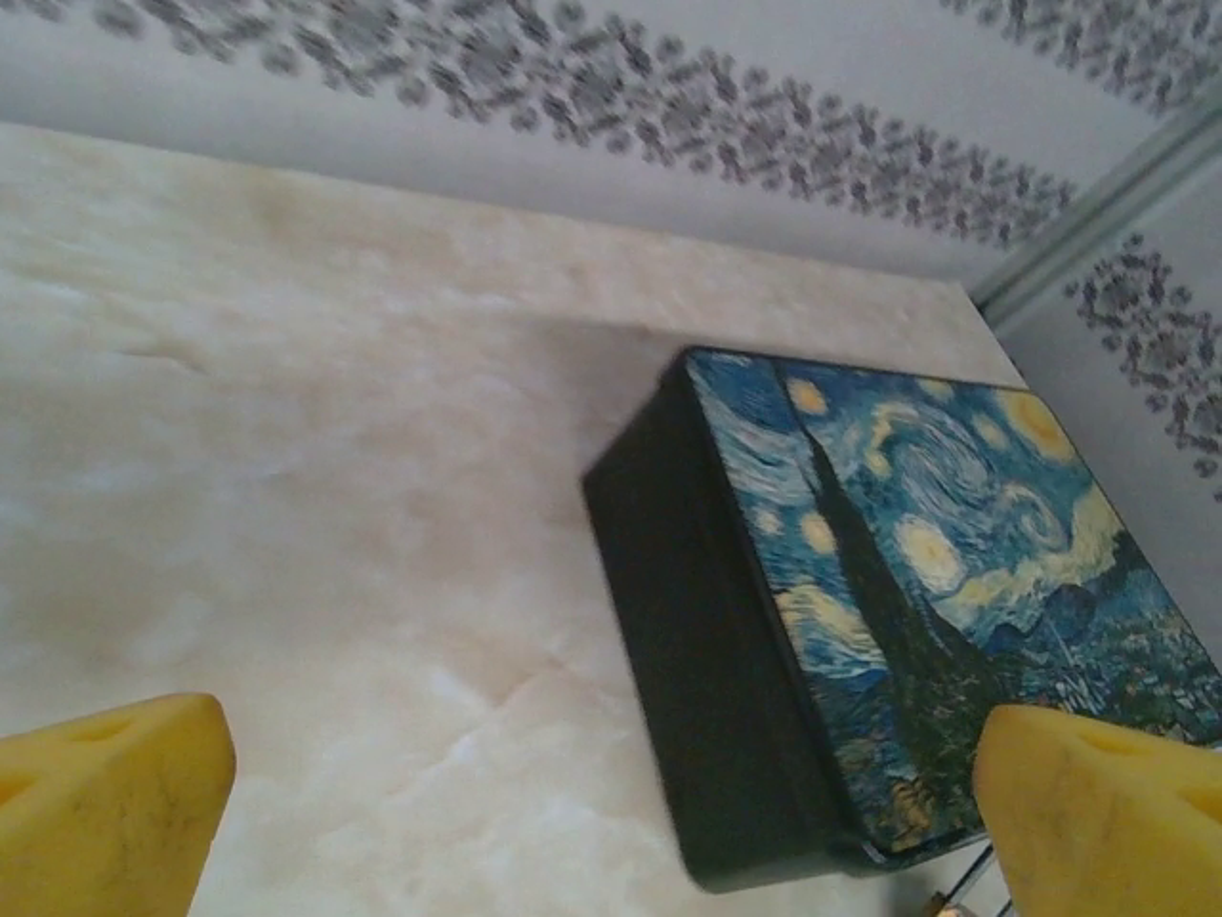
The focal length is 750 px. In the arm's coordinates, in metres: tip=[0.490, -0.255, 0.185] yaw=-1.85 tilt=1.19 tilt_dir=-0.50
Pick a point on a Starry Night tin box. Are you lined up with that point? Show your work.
Starry Night tin box: at (854, 558)
Spot straight below the gripper: (321, 913)
Gap right in the picture ≈ 0.135 m
Gap up in the picture ≈ 0.103 m
Picture right, in the arm's axes = (cos(yaw), sin(yaw)) = (cos(-1.85), sin(-1.85)) = (-0.276, -0.961)
Picture up, in the arm's axes = (-sin(yaw), cos(yaw)) = (0.961, -0.276)
Move = gap right × picture right + gap up × picture up = 0.135 × (-0.276, -0.961) + 0.103 × (0.961, -0.276) = (0.062, -0.158) m
Goal = tip + move = (0.490, -0.255) + (0.062, -0.158) = (0.552, -0.413) m
Length of the move = √(0.062² + (-0.158)²) = 0.170 m
Lined up (within 0.02 m)? 0.170 ≥ 0.02, so no
